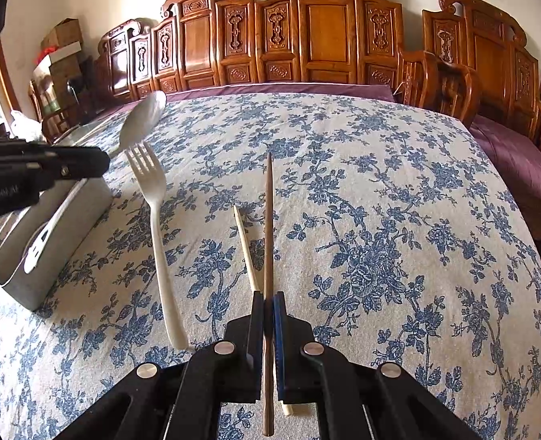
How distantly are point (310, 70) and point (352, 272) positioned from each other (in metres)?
1.128

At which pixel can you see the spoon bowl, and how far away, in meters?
(145, 116), 0.151 meters

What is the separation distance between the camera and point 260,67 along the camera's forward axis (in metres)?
1.078

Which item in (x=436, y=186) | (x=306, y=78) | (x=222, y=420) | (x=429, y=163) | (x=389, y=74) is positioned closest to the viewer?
(x=222, y=420)

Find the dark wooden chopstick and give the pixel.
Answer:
(268,225)

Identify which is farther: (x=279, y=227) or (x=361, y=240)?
(x=279, y=227)

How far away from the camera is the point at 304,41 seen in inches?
37.10

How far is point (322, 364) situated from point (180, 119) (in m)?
0.557

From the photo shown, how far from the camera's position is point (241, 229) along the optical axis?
0.737ft

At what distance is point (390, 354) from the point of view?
13.3 centimetres

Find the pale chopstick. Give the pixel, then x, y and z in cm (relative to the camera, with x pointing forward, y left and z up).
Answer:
(245, 244), at (21.2, 2.2, -2.1)

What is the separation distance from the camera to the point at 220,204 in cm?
26.0

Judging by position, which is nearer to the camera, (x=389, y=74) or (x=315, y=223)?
(x=315, y=223)

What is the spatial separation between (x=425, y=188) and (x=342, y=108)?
26.9 cm

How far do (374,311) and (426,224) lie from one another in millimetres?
113

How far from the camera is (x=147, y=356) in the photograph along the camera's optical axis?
147 mm

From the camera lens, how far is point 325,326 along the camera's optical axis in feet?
0.509

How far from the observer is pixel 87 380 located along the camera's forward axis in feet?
0.419

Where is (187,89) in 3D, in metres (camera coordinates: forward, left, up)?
(1.260, 0.483, 0.781)

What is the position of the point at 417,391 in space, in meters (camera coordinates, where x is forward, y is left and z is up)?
(0.050, -0.044, -0.049)

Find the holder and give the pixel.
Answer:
[48,244]
